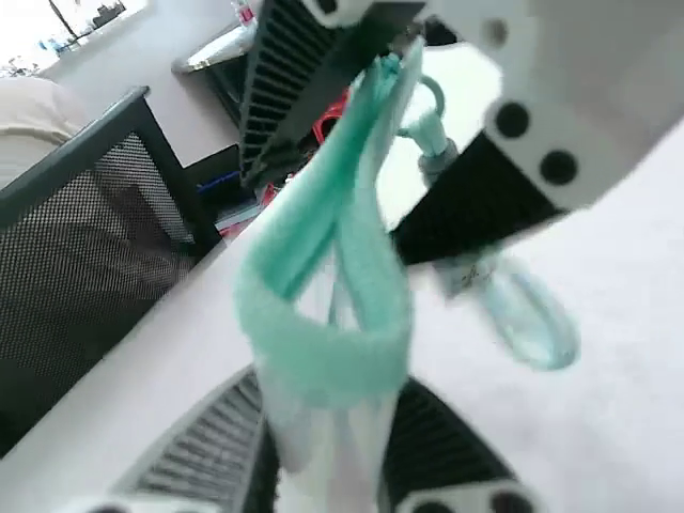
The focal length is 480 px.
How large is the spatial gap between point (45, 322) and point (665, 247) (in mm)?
570

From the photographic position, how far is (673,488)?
7.67 inches

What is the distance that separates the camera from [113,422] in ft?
1.367

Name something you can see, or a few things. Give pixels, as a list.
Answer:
- mesh chair (97,246)

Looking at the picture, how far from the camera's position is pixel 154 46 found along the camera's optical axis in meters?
2.123

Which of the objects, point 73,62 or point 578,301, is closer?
point 578,301

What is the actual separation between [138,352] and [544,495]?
0.380 metres

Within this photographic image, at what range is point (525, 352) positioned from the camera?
0.265m

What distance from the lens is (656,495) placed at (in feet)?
0.645

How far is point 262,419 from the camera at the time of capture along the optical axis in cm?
12.1

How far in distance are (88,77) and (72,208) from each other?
1786 millimetres

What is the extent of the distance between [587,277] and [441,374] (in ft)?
0.323

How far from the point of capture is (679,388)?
0.709 feet

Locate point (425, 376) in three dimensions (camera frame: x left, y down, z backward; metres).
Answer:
(-0.049, 0.070, -0.287)

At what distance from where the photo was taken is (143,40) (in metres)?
2.095

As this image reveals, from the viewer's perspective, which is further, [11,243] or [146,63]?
[146,63]

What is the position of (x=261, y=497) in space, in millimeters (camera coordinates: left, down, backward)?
(18, 52, -106)

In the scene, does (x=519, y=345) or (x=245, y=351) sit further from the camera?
(x=245, y=351)
